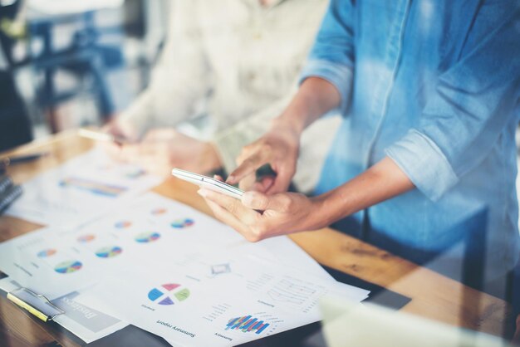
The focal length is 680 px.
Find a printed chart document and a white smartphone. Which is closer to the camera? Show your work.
Printed chart document: at (80, 190), depth: about 133.7 cm
White smartphone: at (208, 183), depth: about 101.2 cm
Comparison: 101.2 < 133.7
Closer: white smartphone
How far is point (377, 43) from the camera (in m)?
1.184
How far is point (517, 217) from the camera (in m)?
1.074
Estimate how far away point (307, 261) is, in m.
1.064
